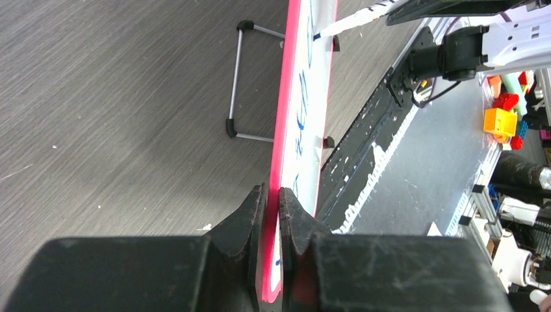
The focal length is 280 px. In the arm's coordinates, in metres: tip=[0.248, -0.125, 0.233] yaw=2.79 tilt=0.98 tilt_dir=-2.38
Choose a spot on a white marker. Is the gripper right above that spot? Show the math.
White marker: pixel (368, 14)
Spot straight below the gripper: (169, 167)
Offset right in the picture ≈ 0.086 m
Offset up in the picture ≈ 0.119 m
Picture right, in the arm's axes = (cos(yaw), sin(yaw)) = (cos(2.79), sin(2.79)) = (-0.939, 0.344)
Picture up, in the arm's axes = (-sin(yaw), cos(yaw)) = (-0.344, -0.939)
Move = offset right × picture right + offset up × picture up = 0.086 × (-0.939, 0.344) + 0.119 × (-0.344, -0.939) = (-0.122, -0.082) m
New position = tip + move = (0.248, -0.125) + (-0.122, -0.082) = (0.126, -0.207) m
Distance to move = √((-0.122)² + (-0.082)²) = 0.147 m
Lined up (within 0.02 m)? 0.147 ≥ 0.02, so no
